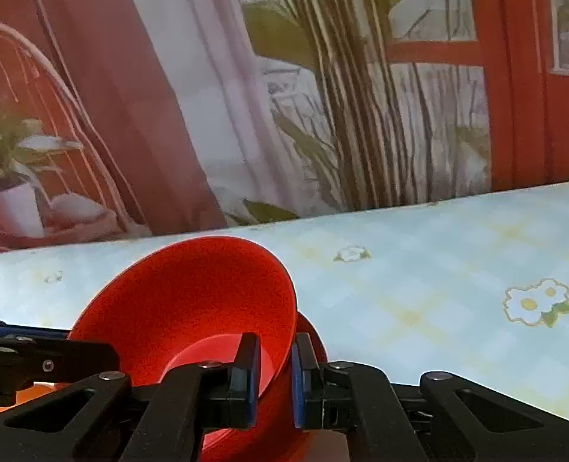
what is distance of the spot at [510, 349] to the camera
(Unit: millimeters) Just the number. 226
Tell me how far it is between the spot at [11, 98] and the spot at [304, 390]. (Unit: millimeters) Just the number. 529
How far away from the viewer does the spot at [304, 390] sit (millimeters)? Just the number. 97
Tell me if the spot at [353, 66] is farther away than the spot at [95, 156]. no
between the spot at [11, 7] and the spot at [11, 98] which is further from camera spot at [11, 98]
